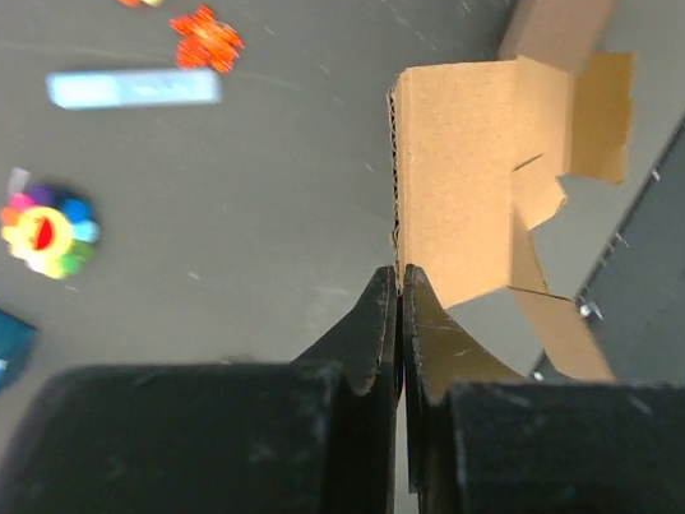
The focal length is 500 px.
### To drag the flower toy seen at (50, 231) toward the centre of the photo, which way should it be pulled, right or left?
Right

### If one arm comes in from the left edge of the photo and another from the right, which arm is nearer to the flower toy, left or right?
Left

